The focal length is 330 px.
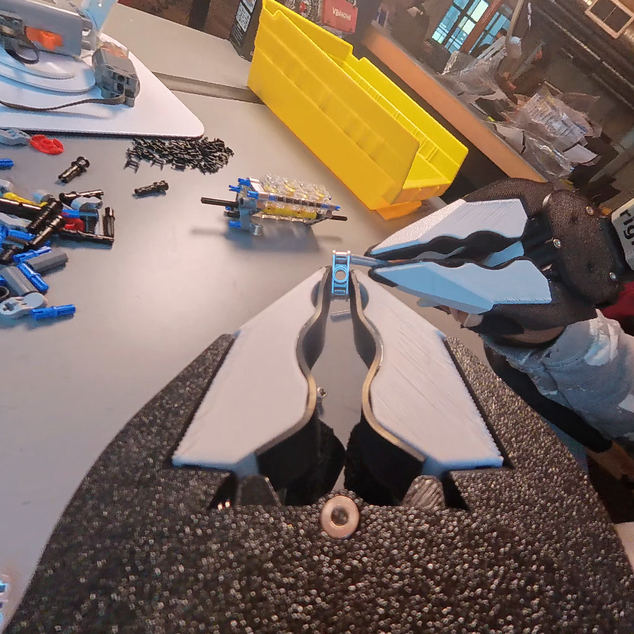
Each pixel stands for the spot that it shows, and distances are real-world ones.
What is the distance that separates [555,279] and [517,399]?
0.484ft

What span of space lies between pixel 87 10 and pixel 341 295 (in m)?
0.369

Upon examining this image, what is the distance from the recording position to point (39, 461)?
5.42 inches

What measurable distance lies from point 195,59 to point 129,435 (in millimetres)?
533

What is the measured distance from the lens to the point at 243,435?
0.071 metres

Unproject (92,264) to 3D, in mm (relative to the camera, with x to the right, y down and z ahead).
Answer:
(-123, -30, 196)

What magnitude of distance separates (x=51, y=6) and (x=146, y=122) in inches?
3.34

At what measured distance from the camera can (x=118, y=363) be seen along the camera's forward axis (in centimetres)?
17.2

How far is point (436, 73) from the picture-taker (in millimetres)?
705

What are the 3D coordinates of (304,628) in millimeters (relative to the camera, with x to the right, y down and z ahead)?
(-1, 39, 43)

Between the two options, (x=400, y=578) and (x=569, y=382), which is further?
(x=569, y=382)

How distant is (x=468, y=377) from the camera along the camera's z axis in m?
0.080

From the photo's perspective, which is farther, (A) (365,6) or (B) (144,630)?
(A) (365,6)

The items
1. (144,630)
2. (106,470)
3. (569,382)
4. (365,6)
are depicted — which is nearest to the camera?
(144,630)

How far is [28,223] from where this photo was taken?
185 millimetres

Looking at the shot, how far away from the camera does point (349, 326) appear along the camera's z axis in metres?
0.270

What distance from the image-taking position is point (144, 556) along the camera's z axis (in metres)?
0.051

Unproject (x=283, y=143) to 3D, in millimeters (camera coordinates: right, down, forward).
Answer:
(-39, -223, 422)

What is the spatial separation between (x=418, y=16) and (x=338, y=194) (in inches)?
30.05

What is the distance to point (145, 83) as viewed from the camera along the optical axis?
33.4 cm

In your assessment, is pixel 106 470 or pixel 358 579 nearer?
pixel 358 579

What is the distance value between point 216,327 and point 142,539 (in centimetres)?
16.1

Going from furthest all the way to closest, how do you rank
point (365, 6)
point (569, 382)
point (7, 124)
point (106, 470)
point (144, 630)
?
point (365, 6) → point (569, 382) → point (7, 124) → point (106, 470) → point (144, 630)
